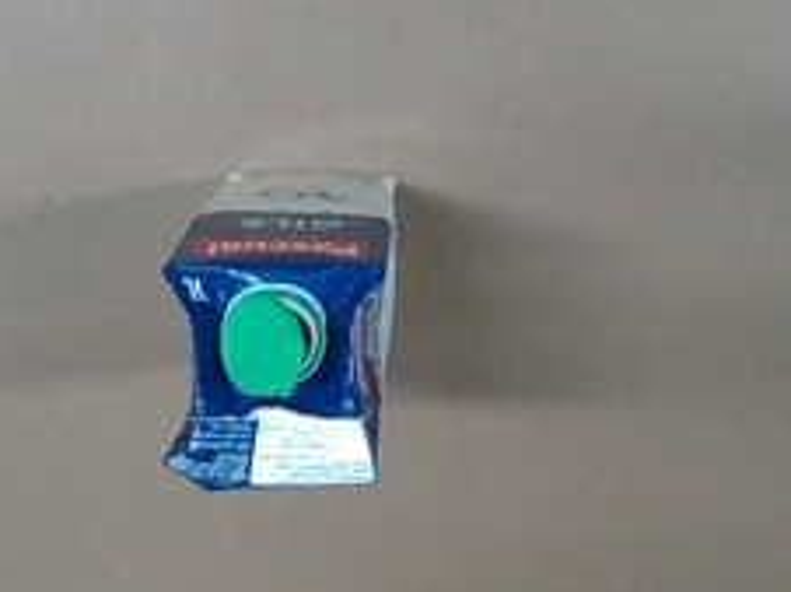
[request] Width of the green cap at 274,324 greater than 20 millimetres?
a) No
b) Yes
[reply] b)
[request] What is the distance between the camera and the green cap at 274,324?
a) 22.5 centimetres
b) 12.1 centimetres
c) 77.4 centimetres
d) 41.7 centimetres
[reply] d)
